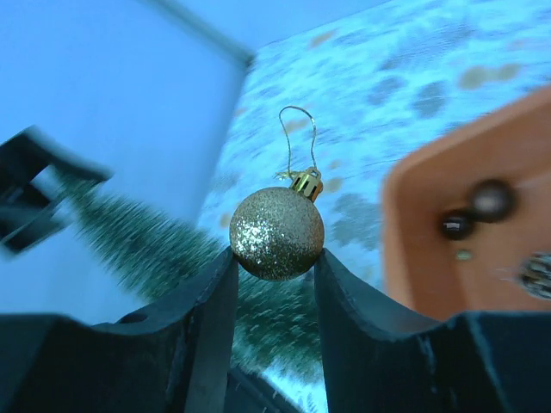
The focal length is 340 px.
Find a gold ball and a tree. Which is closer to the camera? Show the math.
Gold ball: pixel (276, 225), depth ≈ 11.9 cm
Tree: pixel (151, 249), depth ≈ 31.2 cm
Comparison: 11.9 < 31.2
Closer to the camera: gold ball
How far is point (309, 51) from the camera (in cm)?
74.1
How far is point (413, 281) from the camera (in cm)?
33.2
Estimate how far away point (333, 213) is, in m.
0.561
